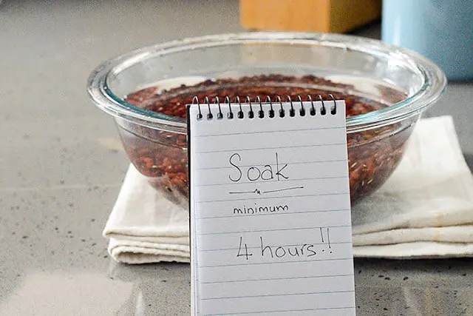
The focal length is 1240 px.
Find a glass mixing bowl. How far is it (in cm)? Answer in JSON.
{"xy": [259, 64], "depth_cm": 83.0}
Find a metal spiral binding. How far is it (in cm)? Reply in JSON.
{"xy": [260, 106], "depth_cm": 59.9}
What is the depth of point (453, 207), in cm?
71.4
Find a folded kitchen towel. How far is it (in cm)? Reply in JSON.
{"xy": [146, 225], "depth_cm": 71.8}
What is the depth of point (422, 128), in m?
0.846
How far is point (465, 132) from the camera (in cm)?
88.6
